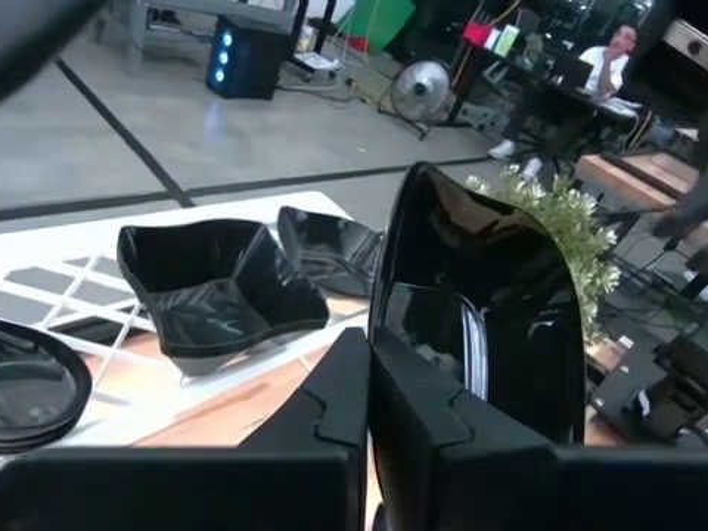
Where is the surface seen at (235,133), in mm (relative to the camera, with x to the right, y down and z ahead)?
(-741, -820, 2939)

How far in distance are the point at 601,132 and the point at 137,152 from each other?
10.417 feet

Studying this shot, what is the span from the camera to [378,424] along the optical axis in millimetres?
89

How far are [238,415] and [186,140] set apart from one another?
255.5 cm

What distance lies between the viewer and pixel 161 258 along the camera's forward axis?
25.2 centimetres

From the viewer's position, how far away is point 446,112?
4433 millimetres

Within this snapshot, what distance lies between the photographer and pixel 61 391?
0.582ft

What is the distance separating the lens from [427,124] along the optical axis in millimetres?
4075

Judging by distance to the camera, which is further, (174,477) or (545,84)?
(545,84)

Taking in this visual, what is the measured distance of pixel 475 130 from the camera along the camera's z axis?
4832 mm

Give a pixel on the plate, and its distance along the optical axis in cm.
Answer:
(484,319), 16.0 cm

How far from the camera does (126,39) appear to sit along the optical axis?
345.2 centimetres

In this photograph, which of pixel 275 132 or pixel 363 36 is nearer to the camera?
pixel 275 132

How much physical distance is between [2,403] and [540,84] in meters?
4.148

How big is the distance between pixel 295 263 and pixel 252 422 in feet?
0.551

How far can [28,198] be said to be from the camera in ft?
5.988

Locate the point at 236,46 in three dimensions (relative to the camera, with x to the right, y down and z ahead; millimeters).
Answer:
(-788, -1468, 3165)

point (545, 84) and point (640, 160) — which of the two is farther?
point (545, 84)
